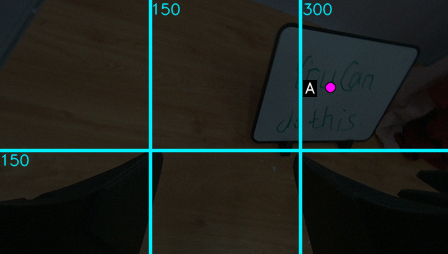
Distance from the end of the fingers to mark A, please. 33 centimetres
